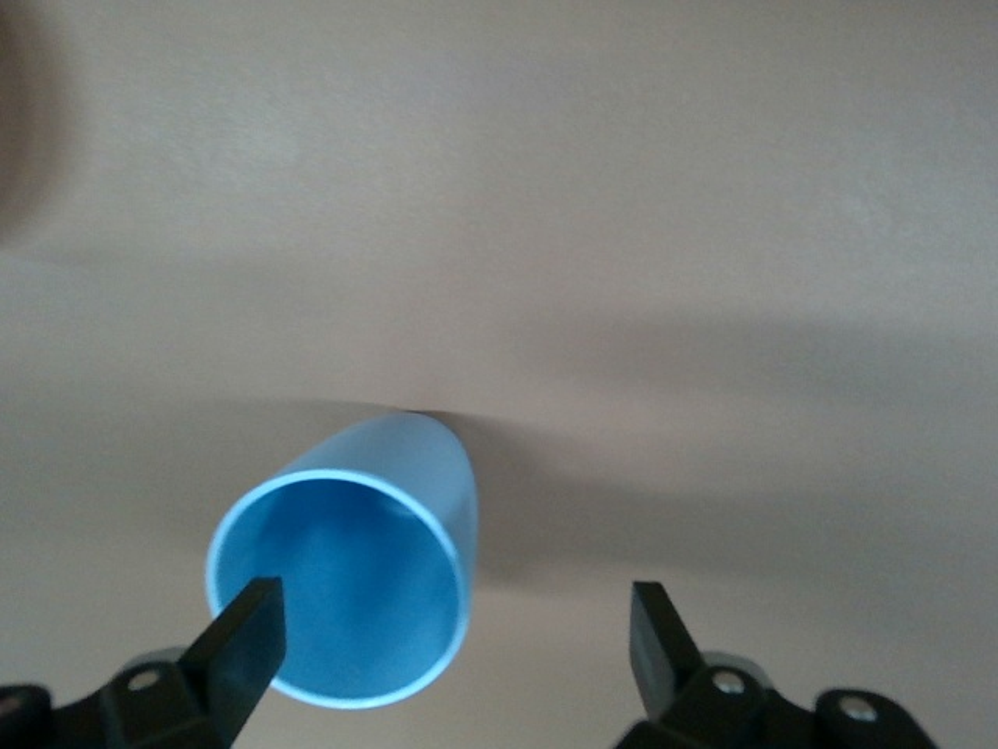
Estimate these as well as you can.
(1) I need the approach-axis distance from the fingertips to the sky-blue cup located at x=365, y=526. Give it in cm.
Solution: roughly 9.9 centimetres
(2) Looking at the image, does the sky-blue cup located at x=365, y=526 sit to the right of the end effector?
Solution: no
